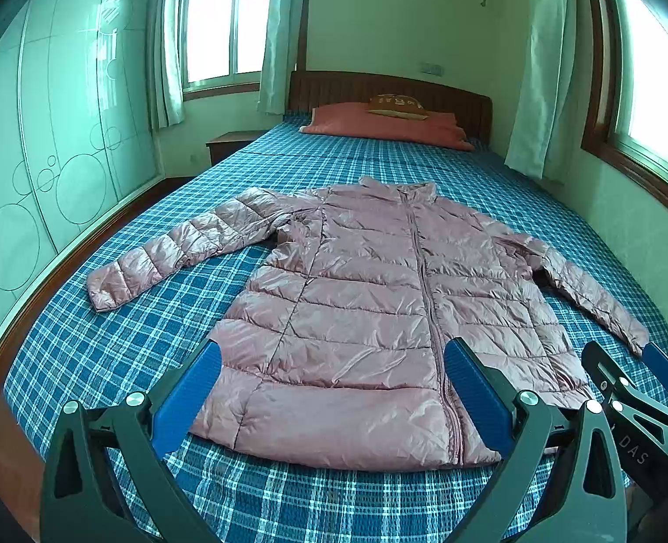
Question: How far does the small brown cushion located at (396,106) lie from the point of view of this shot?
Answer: Roughly 133.7 cm.

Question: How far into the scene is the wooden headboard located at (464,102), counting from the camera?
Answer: Roughly 150.7 cm.

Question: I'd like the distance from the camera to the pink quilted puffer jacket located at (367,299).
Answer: Roughly 37.3 cm.

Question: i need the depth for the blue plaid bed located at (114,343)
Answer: Roughly 29.1 cm.

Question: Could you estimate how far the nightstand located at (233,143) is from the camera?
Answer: Roughly 161.6 cm.

